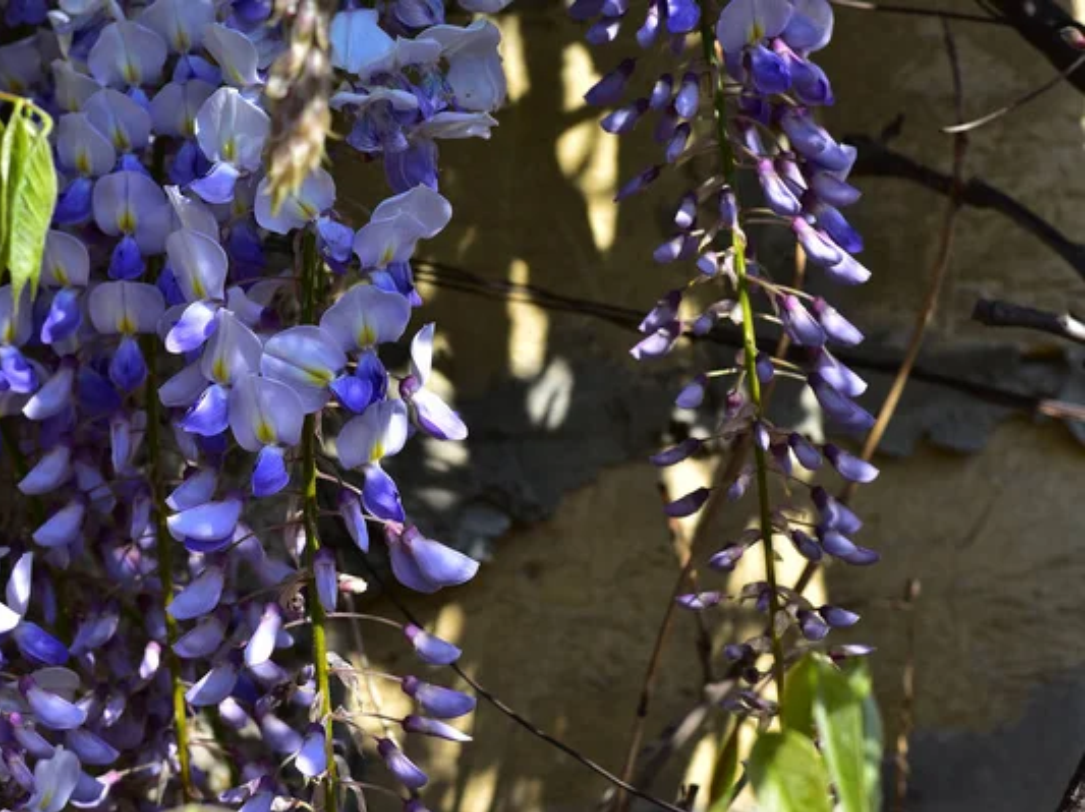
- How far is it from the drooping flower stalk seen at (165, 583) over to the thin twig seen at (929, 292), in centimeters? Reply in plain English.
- A straight line from the drooping flower stalk seen at (165, 583) to the thin twig seen at (929, 292) would be 26.2 centimeters long.
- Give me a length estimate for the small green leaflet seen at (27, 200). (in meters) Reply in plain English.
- End to end, the small green leaflet seen at (27, 200) spans about 0.045 meters.
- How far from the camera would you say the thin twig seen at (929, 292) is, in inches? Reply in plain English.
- From where the picture was taken, the thin twig seen at (929, 292) is about 30.9 inches away.
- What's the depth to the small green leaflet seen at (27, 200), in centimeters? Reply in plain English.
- In camera coordinates, the small green leaflet seen at (27, 200) has a depth of 59.7 centimeters.
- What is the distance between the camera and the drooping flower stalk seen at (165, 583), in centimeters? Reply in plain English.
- The drooping flower stalk seen at (165, 583) sits 70.2 centimeters from the camera.
